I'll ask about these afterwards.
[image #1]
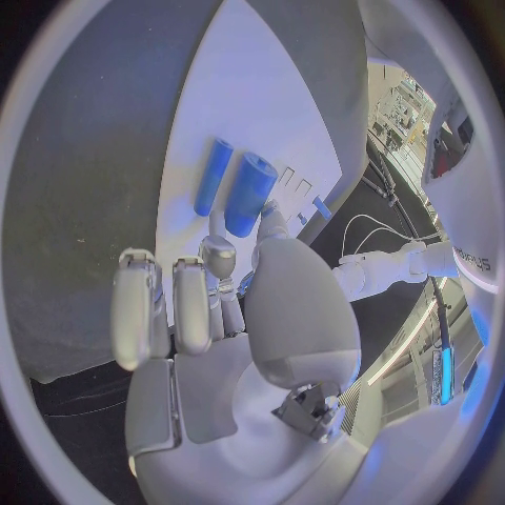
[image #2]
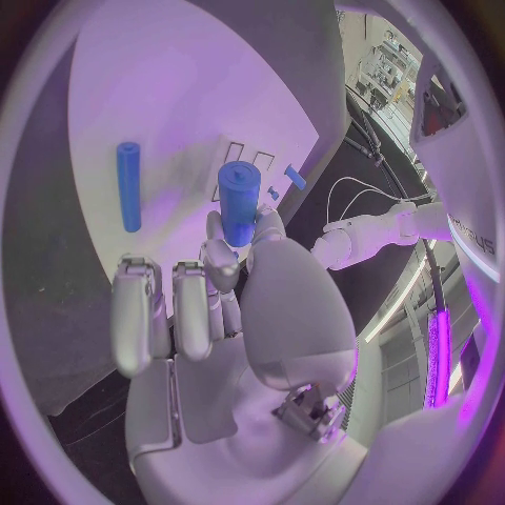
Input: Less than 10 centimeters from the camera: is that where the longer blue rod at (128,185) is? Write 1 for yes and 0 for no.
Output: 1
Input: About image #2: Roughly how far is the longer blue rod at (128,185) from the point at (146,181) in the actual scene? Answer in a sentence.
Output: The distance is about 2.3 centimeters.
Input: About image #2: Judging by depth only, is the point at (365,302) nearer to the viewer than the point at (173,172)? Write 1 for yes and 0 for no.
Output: 0
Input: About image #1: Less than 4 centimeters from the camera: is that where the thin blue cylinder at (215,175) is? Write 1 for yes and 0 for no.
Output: 0
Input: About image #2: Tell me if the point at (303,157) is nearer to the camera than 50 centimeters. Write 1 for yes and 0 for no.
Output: 1
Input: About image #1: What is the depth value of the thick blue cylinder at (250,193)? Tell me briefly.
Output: 10.7 centimeters from the camera.
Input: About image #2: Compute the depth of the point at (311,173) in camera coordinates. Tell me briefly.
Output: About 44.5 centimeters from the camera.
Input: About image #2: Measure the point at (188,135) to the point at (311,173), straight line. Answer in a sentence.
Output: My estimate is 47.3 centimeters.
